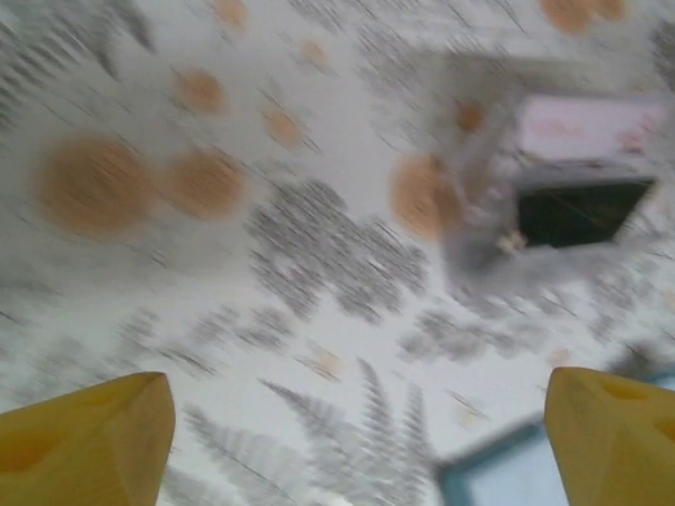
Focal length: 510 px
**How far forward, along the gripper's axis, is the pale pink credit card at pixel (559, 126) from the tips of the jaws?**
Around 140 mm forward.

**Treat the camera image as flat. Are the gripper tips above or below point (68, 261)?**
In the camera image, the gripper tips are below point (68, 261).

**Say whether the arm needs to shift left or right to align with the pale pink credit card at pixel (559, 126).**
Going by the photo, right.

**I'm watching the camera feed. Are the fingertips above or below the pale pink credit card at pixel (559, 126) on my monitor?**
The fingertips appear below the pale pink credit card at pixel (559, 126) in the photo.

